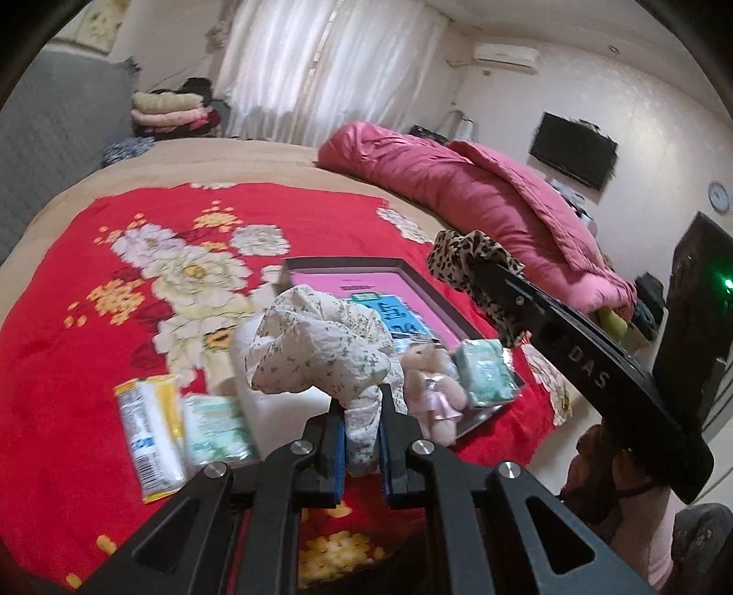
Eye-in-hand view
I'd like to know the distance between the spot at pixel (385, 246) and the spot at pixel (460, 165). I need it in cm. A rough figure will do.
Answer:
approx. 57 cm
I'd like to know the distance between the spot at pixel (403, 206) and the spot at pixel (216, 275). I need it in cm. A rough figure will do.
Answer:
approx. 76 cm
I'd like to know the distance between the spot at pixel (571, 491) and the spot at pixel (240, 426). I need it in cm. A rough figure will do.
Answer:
approx. 23 cm
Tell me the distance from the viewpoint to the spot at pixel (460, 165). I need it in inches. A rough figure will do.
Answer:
approx. 34 in
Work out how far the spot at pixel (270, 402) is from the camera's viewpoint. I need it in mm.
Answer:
approx. 173 mm
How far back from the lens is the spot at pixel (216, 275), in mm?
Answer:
approx. 360 mm
